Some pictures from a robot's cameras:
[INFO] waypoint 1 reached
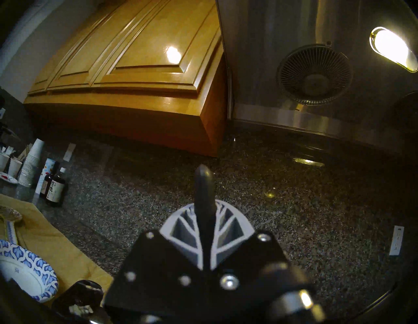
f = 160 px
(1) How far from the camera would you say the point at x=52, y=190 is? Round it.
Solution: About 66cm.
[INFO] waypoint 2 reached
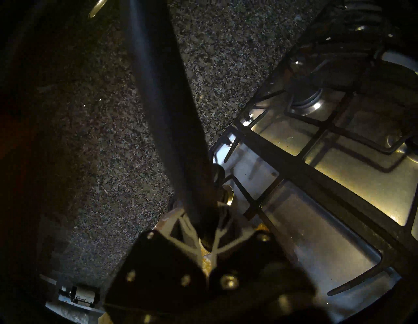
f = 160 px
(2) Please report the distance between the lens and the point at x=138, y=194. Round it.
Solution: About 52cm.
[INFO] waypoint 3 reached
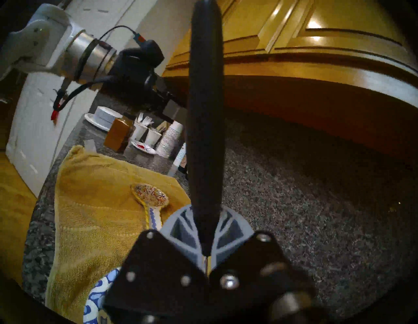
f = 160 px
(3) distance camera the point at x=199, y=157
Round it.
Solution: About 8cm.
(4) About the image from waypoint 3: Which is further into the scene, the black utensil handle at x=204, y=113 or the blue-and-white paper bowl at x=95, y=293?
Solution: The blue-and-white paper bowl.
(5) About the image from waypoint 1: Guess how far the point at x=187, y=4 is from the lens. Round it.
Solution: About 55cm.
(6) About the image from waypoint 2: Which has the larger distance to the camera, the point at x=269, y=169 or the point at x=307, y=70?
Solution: The point at x=307, y=70.
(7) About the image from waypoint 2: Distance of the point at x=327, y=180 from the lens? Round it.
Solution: About 17cm.
